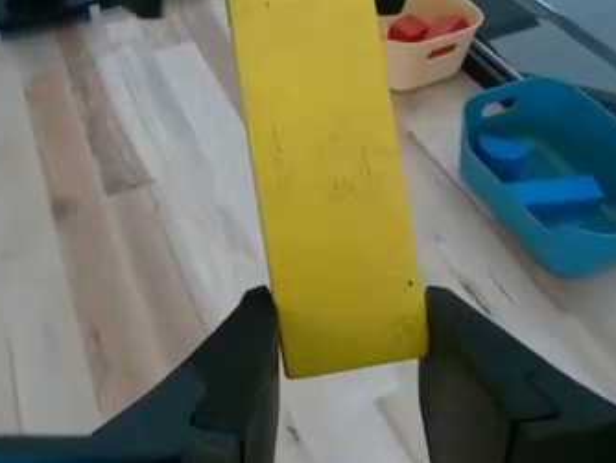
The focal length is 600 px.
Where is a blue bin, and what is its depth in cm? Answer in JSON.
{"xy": [537, 111], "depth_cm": 49.1}
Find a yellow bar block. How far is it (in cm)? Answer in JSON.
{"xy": [325, 148], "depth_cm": 10.2}
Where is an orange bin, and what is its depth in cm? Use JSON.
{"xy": [426, 61], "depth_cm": 54.0}
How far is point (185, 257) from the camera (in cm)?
43.8
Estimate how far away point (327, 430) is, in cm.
35.1
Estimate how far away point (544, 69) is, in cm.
211.3
